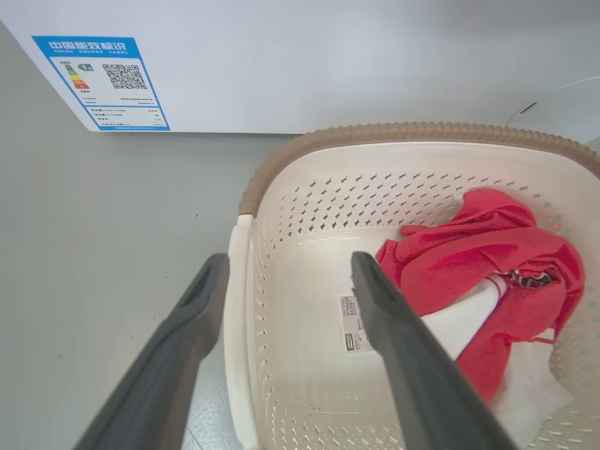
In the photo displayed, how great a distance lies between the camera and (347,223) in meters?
0.310

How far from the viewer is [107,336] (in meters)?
0.269

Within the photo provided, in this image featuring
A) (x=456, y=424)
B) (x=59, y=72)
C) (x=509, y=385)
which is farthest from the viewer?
(x=509, y=385)

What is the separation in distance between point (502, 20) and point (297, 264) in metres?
0.247

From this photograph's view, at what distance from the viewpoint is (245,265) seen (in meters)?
0.153

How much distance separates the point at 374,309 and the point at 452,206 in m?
0.253

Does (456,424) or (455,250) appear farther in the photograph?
(455,250)

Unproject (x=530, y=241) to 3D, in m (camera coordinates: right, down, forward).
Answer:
(0.181, 0.013, 0.235)

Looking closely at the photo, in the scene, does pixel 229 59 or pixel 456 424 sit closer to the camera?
pixel 456 424

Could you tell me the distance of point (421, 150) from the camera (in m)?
0.220

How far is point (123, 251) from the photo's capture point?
11.44 inches

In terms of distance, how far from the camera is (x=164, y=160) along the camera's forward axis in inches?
12.54

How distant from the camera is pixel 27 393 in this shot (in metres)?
0.248

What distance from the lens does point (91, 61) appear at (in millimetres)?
187

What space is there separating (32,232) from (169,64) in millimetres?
228

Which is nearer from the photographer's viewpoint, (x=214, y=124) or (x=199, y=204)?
(x=214, y=124)

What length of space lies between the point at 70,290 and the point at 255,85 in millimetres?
252

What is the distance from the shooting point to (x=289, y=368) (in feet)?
0.916

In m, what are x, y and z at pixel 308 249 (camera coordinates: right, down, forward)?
(0.008, 0.025, 0.313)

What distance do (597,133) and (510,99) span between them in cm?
16.4

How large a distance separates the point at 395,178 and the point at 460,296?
10.8cm

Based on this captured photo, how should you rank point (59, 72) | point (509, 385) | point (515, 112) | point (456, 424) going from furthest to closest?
point (515, 112) > point (509, 385) > point (59, 72) > point (456, 424)

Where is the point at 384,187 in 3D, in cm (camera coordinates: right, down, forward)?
(7.3, -3.3, 26.3)
